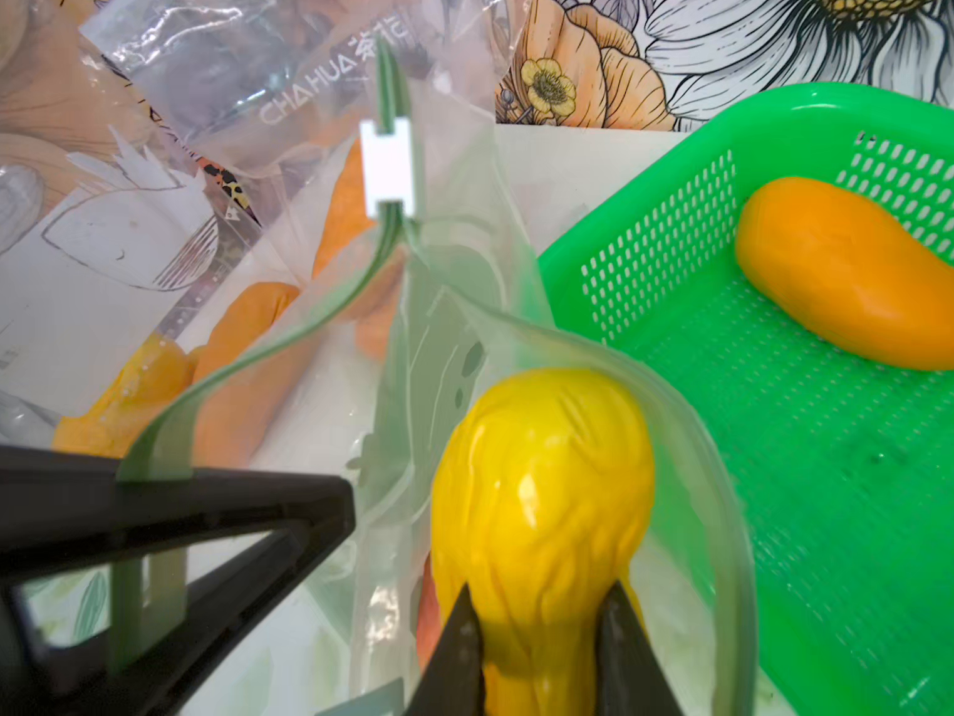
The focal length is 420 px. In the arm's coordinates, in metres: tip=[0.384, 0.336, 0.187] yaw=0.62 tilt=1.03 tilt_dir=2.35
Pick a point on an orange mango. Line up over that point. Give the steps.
Orange mango: pixel (860, 276)
Spot straight below the gripper: (541, 597)
Gap right in the image ~ 0.149 m
Gap up in the image ~ 0.149 m
Image right, in the arm's axes = (cos(yaw), sin(yaw)) = (cos(0.62), sin(0.62)) = (0.814, 0.581)
Image up, in the arm's axes = (-sin(yaw), cos(yaw)) = (-0.581, 0.814)
Move = gap right * image right + gap up * image up = 0.149 * (0.814, 0.581) + 0.149 * (-0.581, 0.814) = (0.035, 0.208) m
New position = tip + move = (0.384, 0.336) + (0.035, 0.208) = (0.419, 0.544) m
Distance to move = sqrt(0.035**2 + 0.208**2) = 0.211 m
Already lined up (within 0.02 m)? 0.211 >= 0.02, so no
